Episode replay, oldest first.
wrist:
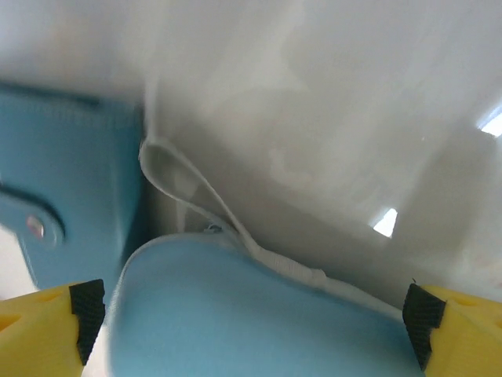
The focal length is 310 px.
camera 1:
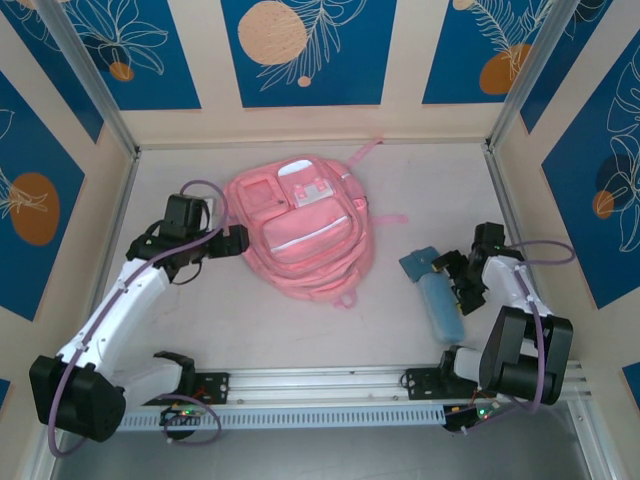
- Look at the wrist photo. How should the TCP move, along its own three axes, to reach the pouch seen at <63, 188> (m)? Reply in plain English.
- To get to the pouch seen at <63, 188>: 0.072 meters left, 0.021 meters up and 0.032 meters forward.
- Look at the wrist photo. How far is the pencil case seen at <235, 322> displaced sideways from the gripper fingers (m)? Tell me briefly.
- About 0.005 meters left.
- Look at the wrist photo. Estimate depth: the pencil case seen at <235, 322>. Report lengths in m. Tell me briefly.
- Around 0.089 meters.
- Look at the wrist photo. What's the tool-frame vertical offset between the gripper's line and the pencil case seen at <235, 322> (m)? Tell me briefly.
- Approximately 0.003 meters down.
